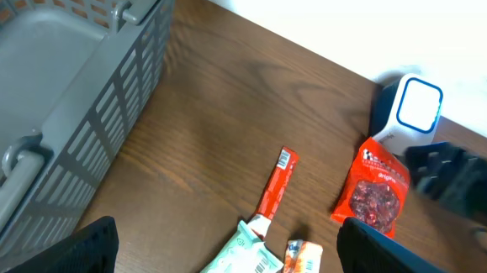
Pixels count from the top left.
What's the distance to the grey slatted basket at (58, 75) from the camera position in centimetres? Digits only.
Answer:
40.8
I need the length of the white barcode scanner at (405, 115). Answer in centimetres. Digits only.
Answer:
14.0
